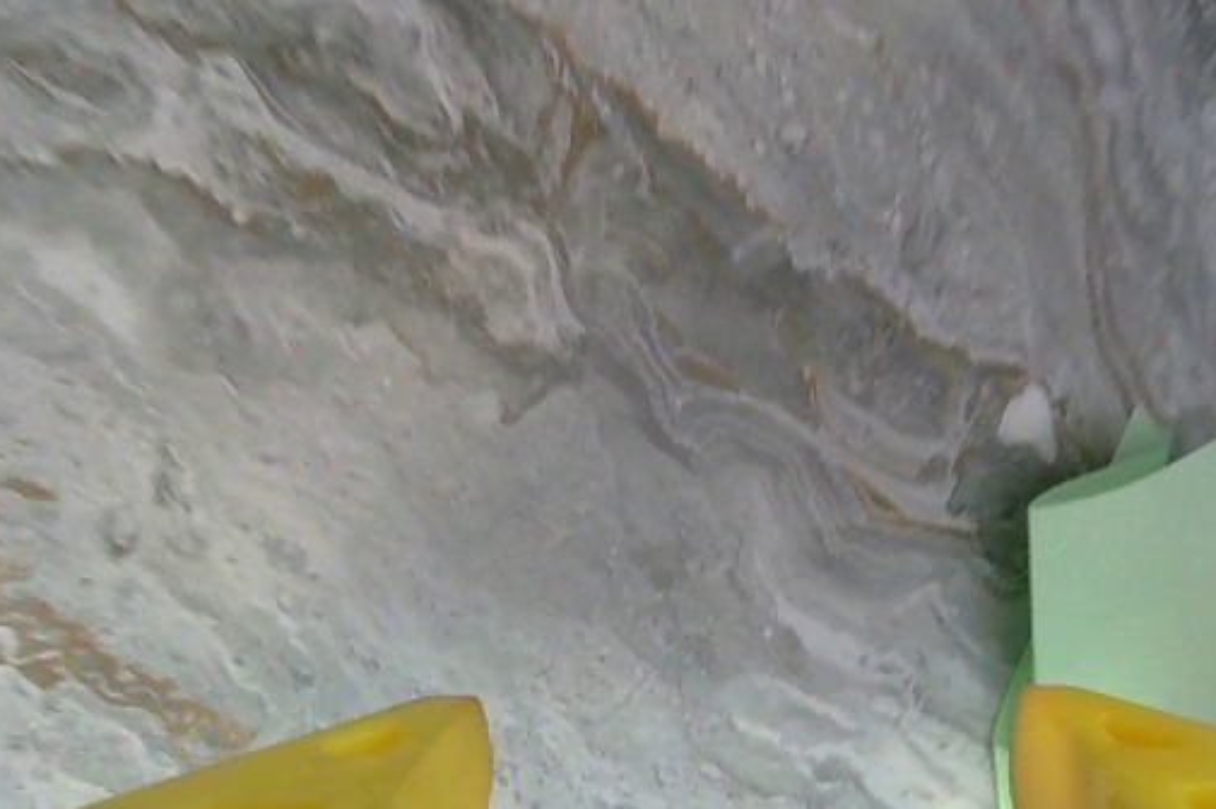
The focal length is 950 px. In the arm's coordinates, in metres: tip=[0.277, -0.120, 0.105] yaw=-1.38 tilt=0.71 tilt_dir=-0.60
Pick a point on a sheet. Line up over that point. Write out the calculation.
Sheet: at (1135, 576)
Spot straight below the gripper: (481, 591)
Gap right in the picture: about 0.168 m
Gap up in the picture: about -0.010 m
Picture right, in the arm's axes = (cos(yaw), sin(yaw)) = (cos(-1.38), sin(-1.38)) = (0.190, -0.982)
Picture up, in the arm's axes = (-sin(yaw), cos(yaw)) = (0.982, 0.190)
Move = gap right * picture right + gap up * picture up = 0.168 * (0.190, -0.982) + (-0.010) * (0.982, 0.190) = (0.022, -0.167) m
Goal = tip + move = (0.277, -0.120) + (0.022, -0.167) = (0.299, -0.287) m
Length of the move = sqrt(0.022^2 + (-0.167)^2) = 0.168 m
Lined up before moving (within 0.02 m)? 0.168 >= 0.02, so no
